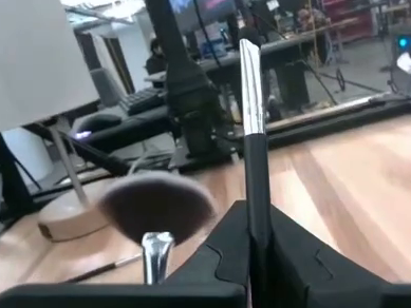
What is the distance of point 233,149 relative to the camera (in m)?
0.591

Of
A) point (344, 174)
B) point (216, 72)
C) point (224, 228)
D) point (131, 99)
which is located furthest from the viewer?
point (131, 99)

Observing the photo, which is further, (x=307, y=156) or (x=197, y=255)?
(x=307, y=156)

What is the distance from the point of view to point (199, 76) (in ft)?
1.891

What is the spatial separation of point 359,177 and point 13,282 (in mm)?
441

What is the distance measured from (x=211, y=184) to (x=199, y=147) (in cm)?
9.6

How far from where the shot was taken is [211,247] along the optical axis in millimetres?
73

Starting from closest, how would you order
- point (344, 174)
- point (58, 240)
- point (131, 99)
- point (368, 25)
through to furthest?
1. point (344, 174)
2. point (58, 240)
3. point (131, 99)
4. point (368, 25)

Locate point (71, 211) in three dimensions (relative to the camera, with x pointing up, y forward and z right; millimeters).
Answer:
(-84, 505, -194)

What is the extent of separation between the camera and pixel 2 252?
20.52 inches

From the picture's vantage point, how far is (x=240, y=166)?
56.8cm

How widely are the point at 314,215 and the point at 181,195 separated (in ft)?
0.683

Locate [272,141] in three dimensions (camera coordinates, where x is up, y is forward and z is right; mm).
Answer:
(21, 597, 117)

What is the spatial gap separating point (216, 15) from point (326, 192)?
26.04 inches

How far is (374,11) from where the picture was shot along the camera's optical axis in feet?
14.659

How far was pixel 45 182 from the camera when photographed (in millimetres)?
752

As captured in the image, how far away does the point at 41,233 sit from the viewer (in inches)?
20.22

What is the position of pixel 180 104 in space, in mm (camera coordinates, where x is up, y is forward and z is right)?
(83, 582, -42)

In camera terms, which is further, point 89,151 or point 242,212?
point 89,151

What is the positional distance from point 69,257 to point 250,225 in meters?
0.417

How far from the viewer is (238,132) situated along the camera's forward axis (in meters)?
0.676

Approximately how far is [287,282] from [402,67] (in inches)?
138.24

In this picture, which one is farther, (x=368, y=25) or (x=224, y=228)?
(x=368, y=25)
